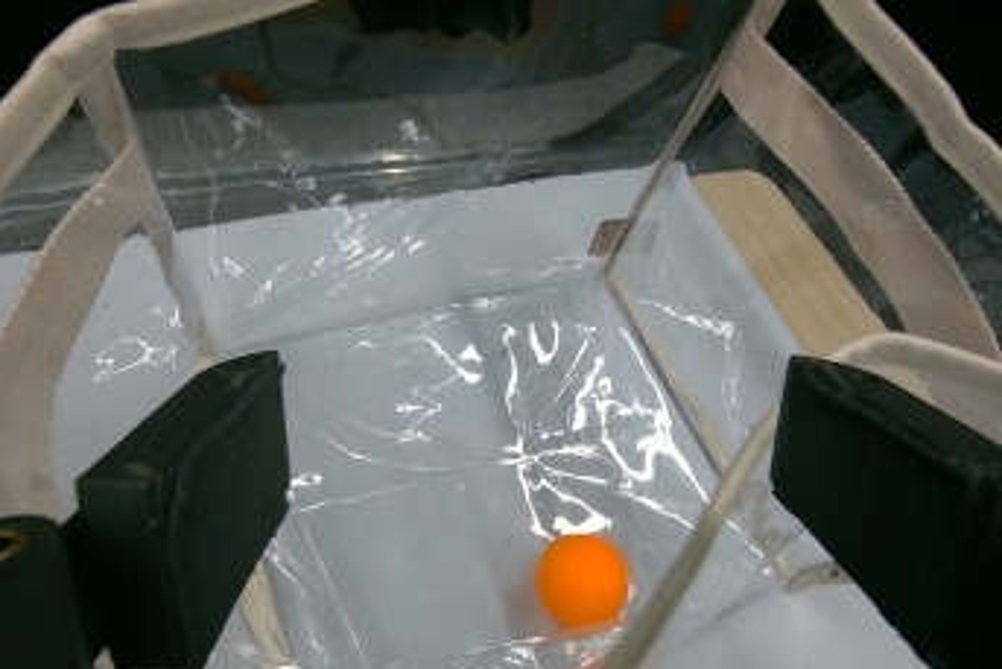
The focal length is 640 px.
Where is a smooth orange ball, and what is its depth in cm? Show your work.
Location: (582, 568)
Edge pixels: (538, 581), (629, 581)
Size in pixels = 629 - 538 = 91 px
Physical size: about 3.9 cm
Depth = focal length * physical size / size in pixels = 640 * 3.9 / 91 = 27.4 cm
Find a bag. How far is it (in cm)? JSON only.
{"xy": [533, 235], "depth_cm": 40.2}
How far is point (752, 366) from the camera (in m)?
0.381
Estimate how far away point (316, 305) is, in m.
0.347
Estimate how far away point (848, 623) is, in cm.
30.8
